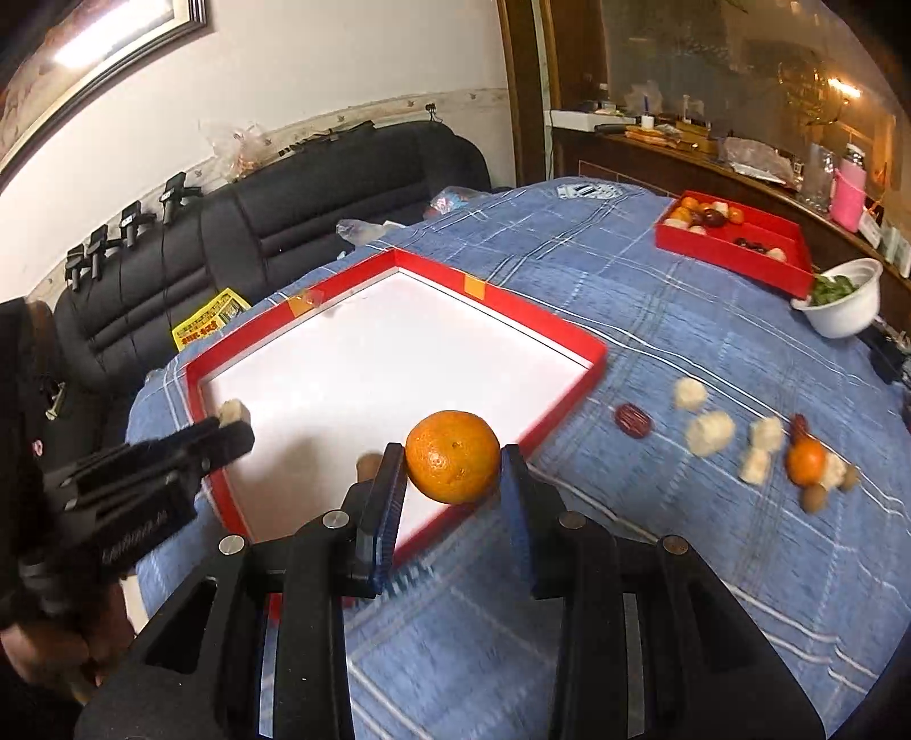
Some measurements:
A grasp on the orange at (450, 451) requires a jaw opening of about 3.1 cm.
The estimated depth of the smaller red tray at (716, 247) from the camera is 32.8 cm.
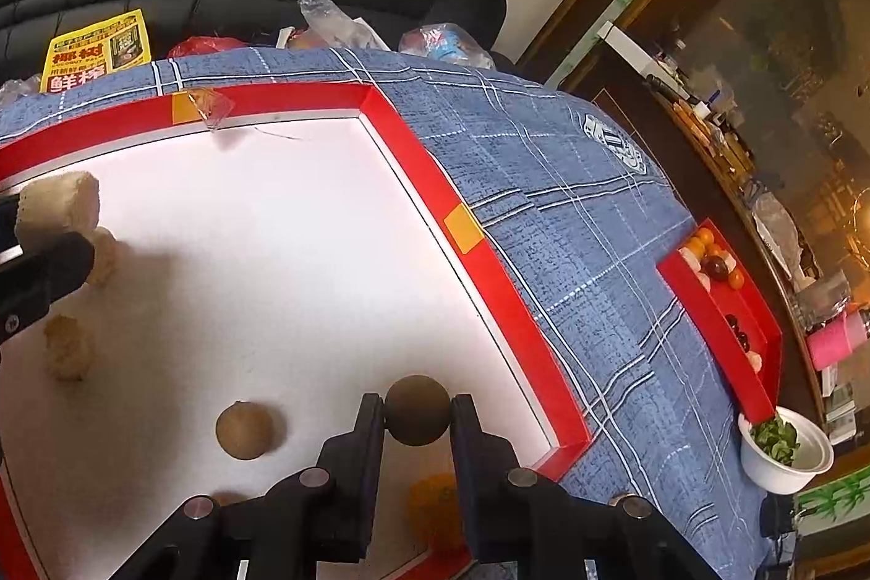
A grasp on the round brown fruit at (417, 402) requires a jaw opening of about 1.9 cm.
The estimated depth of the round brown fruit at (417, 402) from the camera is 11.0 cm.
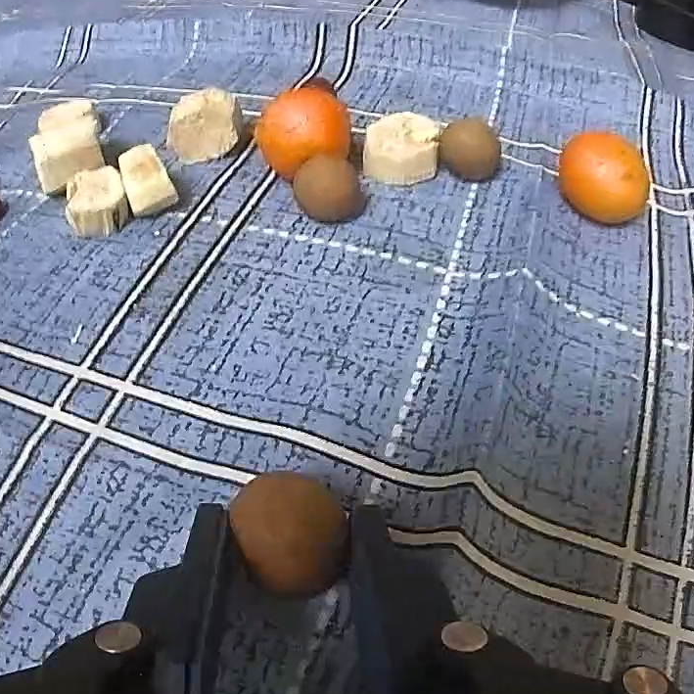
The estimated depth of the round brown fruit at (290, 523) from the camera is 10.8 cm.
